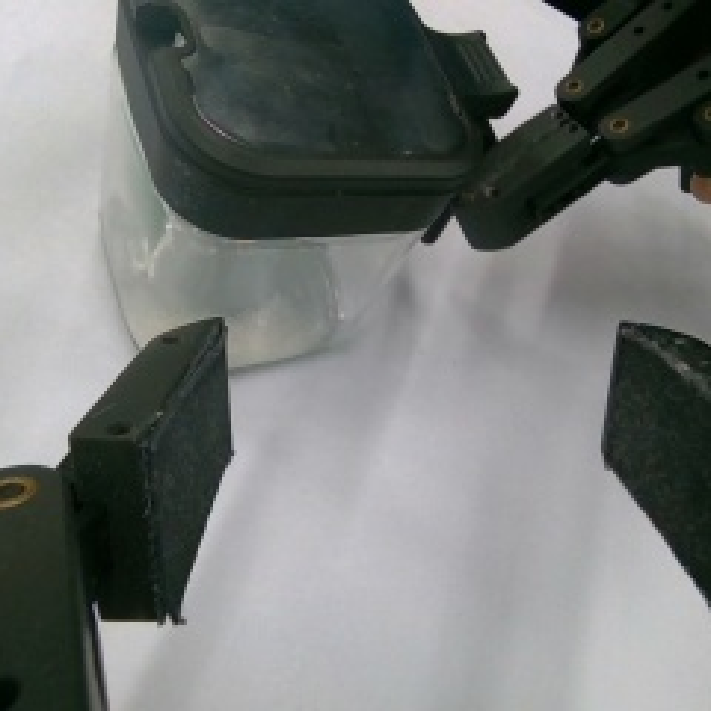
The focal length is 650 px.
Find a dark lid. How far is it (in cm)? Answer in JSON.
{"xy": [309, 137], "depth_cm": 13.1}
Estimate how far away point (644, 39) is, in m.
0.175
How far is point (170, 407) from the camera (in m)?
0.079
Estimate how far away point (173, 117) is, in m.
0.122
